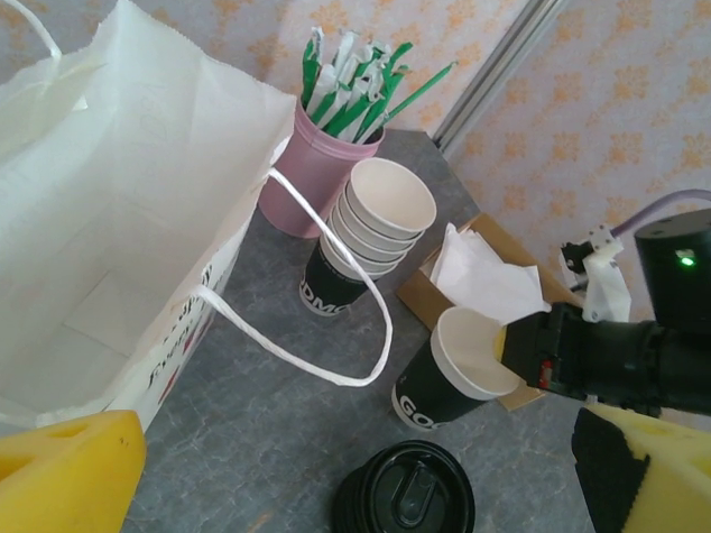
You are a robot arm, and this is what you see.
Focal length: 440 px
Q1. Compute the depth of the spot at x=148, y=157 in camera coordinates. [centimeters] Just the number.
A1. 31.1

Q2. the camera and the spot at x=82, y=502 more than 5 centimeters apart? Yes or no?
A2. Yes.

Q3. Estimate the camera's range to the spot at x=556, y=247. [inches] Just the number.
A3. 30.0

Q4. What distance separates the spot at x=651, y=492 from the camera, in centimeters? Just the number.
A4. 7.0

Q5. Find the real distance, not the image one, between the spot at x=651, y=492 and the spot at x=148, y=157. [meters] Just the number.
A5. 0.330

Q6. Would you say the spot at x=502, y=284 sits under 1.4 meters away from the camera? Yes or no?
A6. Yes.

